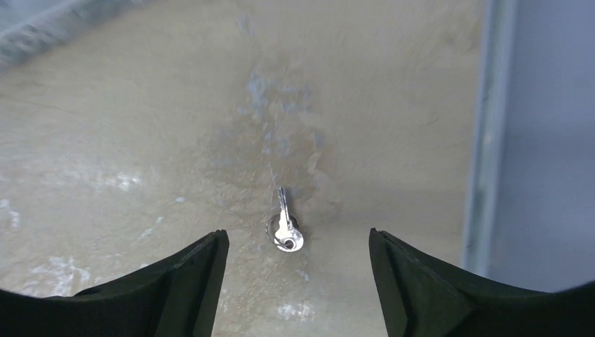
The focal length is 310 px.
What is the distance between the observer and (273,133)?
0.206 m

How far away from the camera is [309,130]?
20.8cm

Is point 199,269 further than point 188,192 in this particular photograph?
No

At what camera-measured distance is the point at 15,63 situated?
19.3 cm

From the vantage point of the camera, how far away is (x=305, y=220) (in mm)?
208

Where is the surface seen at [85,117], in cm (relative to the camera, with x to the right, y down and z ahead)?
(-14.2, -3.6, 19.7)

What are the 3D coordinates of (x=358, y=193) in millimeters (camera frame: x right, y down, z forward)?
(38, 15, 211)

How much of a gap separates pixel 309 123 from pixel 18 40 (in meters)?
0.178

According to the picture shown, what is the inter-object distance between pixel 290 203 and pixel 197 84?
0.332ft

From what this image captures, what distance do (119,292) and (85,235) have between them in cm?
15.5

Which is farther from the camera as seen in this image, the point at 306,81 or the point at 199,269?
the point at 306,81

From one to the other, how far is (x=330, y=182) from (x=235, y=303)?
10.4cm

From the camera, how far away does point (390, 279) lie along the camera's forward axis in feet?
0.439

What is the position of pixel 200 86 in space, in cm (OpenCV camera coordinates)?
(-6.8, -5.7, 20.3)

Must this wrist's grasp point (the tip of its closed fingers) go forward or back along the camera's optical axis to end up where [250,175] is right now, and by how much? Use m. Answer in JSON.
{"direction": "forward", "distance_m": 0.059}

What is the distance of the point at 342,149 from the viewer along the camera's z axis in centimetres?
21.0

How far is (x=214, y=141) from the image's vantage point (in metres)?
0.203

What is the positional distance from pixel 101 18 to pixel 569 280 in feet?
1.142

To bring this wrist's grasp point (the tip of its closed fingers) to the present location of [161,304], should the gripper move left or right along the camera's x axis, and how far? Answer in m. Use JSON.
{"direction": "left", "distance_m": 0.040}

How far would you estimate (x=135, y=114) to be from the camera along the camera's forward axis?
0.199m

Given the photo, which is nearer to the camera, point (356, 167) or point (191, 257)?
point (191, 257)

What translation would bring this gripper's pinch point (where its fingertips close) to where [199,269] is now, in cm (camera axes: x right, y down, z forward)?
(-4.0, 0.4, -2.1)

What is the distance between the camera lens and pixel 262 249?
20.6cm

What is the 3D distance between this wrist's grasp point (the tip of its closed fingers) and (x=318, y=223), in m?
0.064

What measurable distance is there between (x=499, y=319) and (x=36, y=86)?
265mm
